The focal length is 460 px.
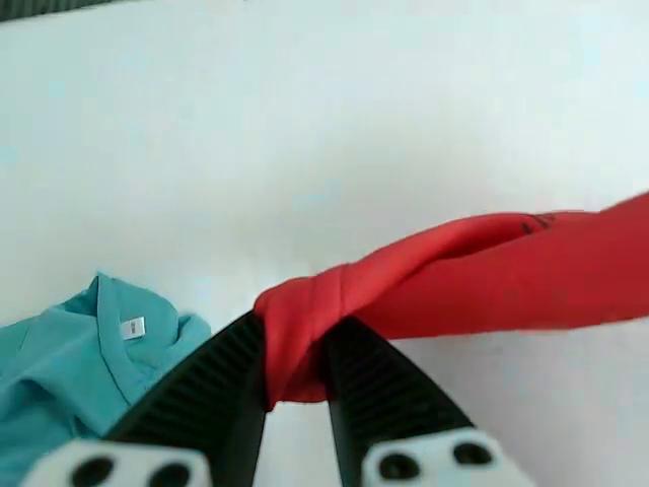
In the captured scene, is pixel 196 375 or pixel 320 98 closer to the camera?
pixel 196 375

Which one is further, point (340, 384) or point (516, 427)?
point (516, 427)

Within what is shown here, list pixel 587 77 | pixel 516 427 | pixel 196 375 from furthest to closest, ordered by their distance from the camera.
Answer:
pixel 587 77, pixel 516 427, pixel 196 375

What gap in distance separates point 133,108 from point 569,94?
0.380m

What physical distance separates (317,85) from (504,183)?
0.180m

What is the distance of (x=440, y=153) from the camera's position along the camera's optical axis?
1.230 feet

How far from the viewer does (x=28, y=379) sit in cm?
28.5

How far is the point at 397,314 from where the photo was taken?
0.451 feet

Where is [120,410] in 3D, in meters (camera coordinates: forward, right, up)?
(0.299, -0.133, -0.108)

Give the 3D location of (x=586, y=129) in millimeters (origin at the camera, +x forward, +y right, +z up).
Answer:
(365, 208, 91)

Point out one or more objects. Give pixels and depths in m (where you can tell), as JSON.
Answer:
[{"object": "red shirt", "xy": [488, 275]}, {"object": "teal shirt", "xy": [71, 365], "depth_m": 0.296}]

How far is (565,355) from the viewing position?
1.048 ft

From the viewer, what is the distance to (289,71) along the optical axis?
415 mm

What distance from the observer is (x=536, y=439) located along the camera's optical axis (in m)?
0.307

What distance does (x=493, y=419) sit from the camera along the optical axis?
1.030 feet

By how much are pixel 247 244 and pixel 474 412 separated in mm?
210

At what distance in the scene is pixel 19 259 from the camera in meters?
0.397

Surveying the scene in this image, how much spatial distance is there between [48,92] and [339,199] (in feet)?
1.014
